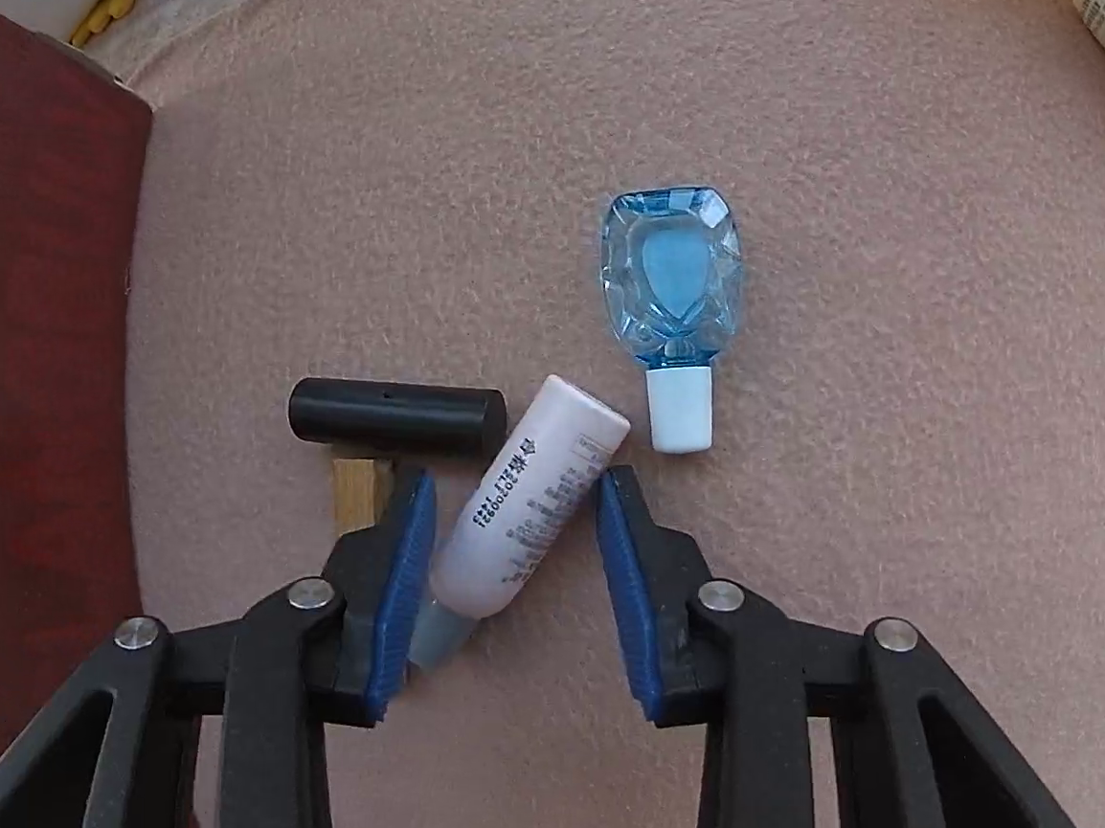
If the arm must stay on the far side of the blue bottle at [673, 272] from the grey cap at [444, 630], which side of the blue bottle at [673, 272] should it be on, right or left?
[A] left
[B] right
B

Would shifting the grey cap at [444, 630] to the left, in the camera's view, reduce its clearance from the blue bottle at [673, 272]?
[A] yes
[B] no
B

